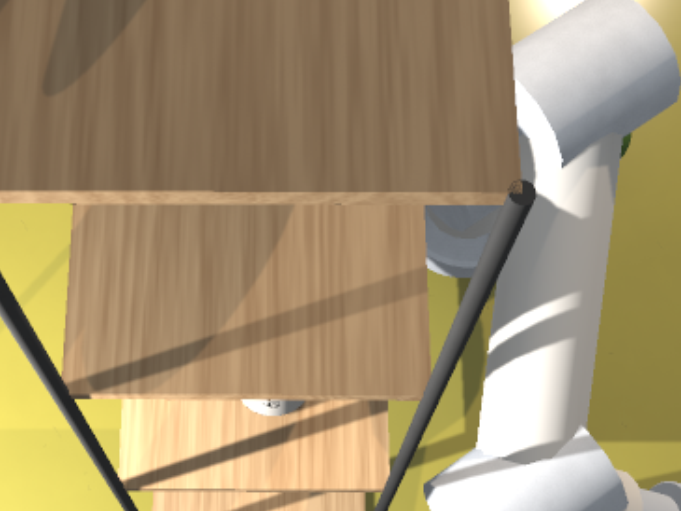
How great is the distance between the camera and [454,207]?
1028 mm

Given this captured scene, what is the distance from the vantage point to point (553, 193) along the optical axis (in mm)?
828

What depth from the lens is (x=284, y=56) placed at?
0.40m

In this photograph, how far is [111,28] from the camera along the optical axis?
405mm

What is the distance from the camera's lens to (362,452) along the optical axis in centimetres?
84.3

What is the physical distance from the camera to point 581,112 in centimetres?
81.1

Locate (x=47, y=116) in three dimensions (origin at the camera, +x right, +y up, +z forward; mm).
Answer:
(-91, 43, 392)

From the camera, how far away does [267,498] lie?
1.07m

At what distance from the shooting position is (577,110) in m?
0.81

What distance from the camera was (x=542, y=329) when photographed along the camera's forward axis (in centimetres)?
82.8

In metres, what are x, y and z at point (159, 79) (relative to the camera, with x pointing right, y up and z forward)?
(-0.057, 0.056, 0.399)
